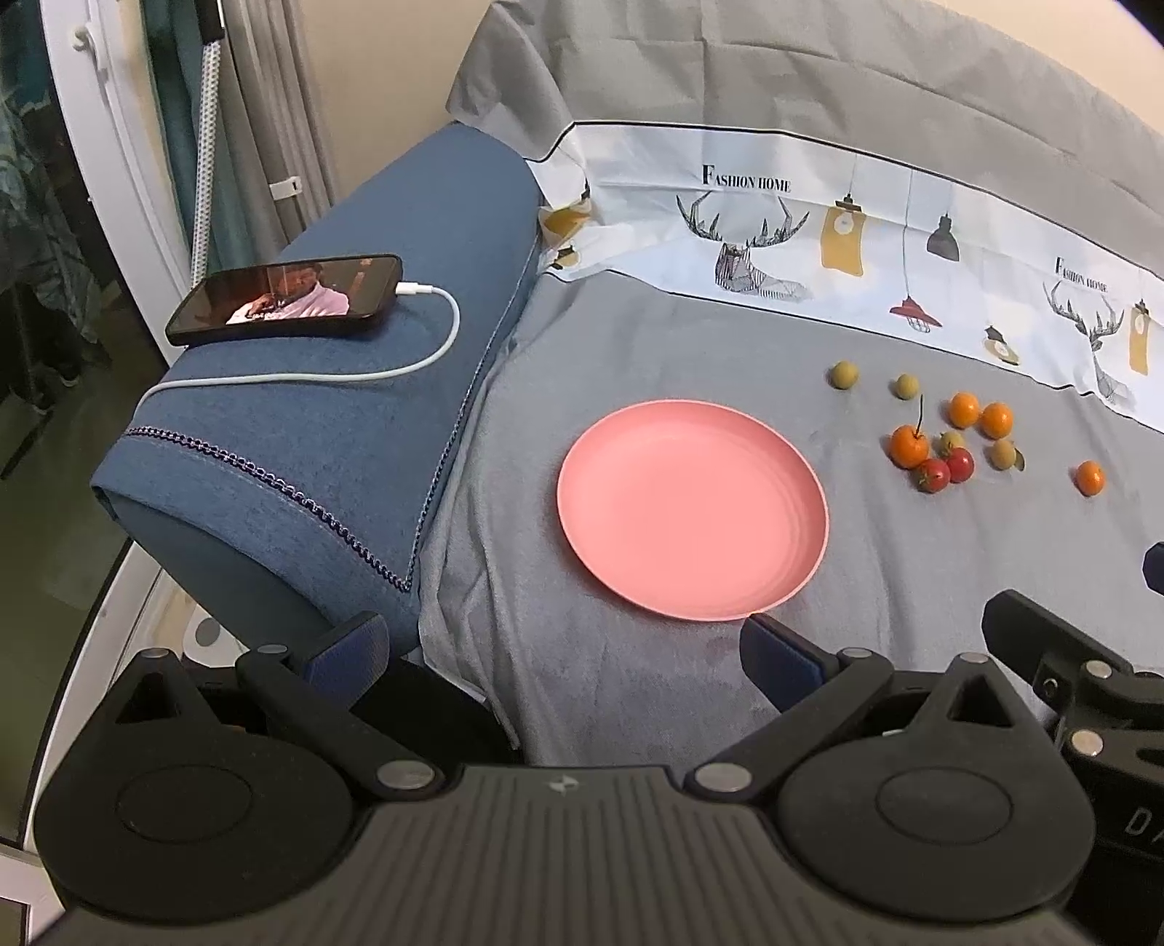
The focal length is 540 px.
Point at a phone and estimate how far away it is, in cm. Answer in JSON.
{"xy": [288, 298], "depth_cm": 29.8}
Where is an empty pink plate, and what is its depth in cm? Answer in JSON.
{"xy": [692, 509], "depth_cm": 39.6}
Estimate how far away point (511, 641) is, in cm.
31.9
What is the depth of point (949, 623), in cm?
32.4
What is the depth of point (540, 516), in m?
0.390
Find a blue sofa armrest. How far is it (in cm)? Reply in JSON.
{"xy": [327, 452], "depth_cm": 26.6}
